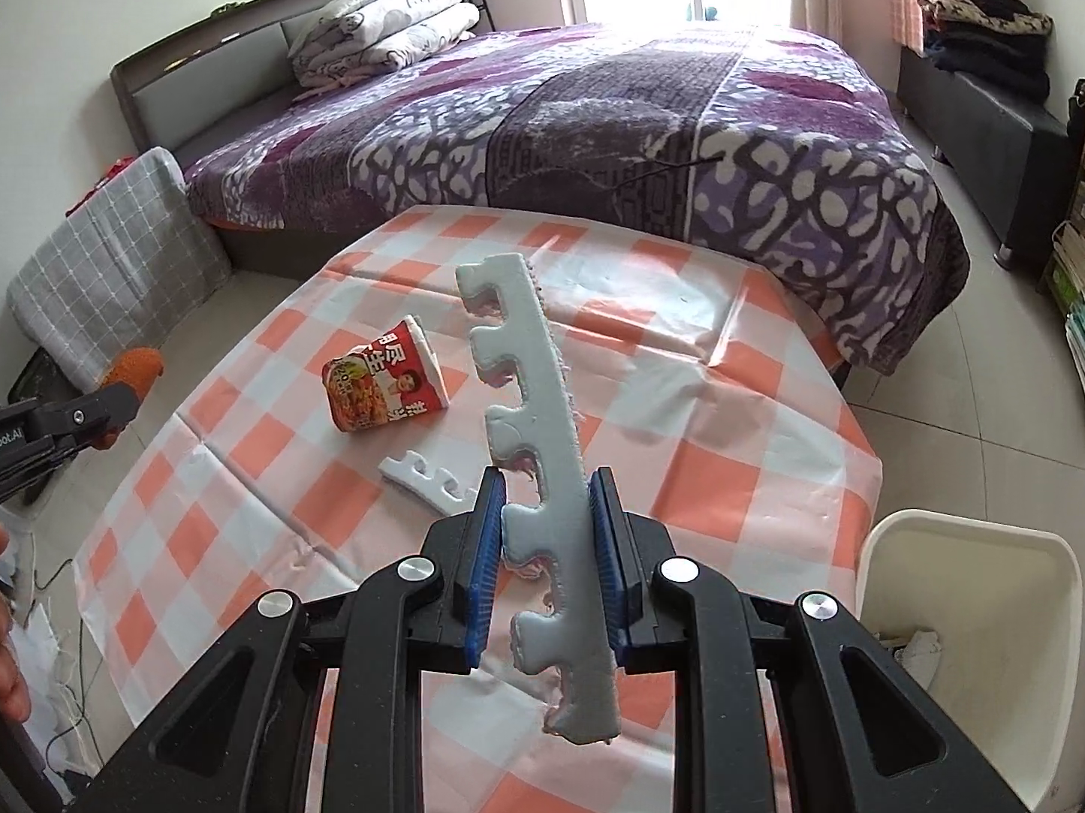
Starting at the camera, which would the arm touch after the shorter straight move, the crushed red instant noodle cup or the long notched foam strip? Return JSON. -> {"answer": "the long notched foam strip"}
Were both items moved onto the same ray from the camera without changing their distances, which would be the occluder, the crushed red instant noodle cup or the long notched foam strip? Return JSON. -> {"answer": "the long notched foam strip"}
